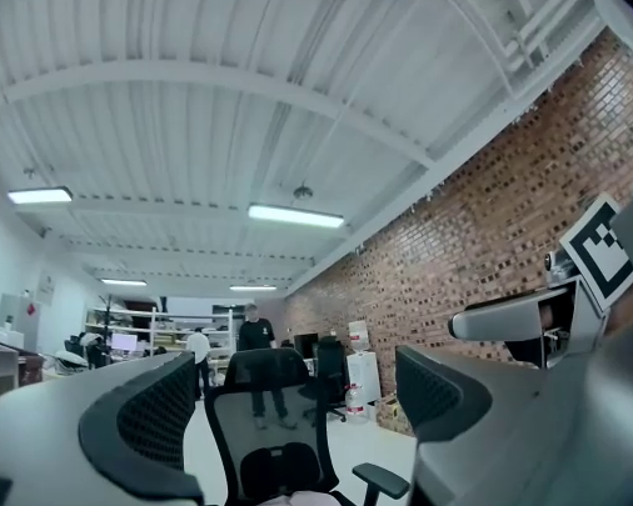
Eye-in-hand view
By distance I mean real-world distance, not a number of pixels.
**Question:** Find the distance between point (x=183, y=196) and point (x=269, y=95). Tell me briefly.
**Answer:** I get 5.8 feet.

**Question:** Find the distance between point (x=347, y=371) and point (x=290, y=148). Tell me briefly.
**Answer:** I get 10.1 feet.

**Question:** Find the distance between point (x=363, y=213) and point (x=340, y=329). Tell me briefly.
**Answer:** I get 6.9 feet.

**Question:** Distance from camera to point (x=363, y=213) minus distance to point (x=347, y=371): what is it? Tell me briefly.
**Answer:** Close to 1.7 feet.

